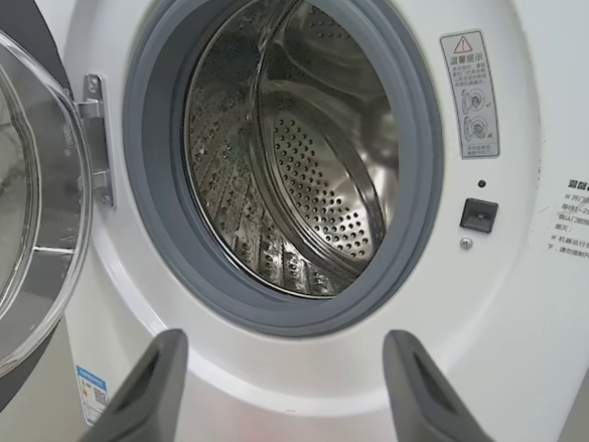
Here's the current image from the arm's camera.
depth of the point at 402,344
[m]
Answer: about 0.096 m
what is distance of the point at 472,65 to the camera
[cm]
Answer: about 36.0 cm
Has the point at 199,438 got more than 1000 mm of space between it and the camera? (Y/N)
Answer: N
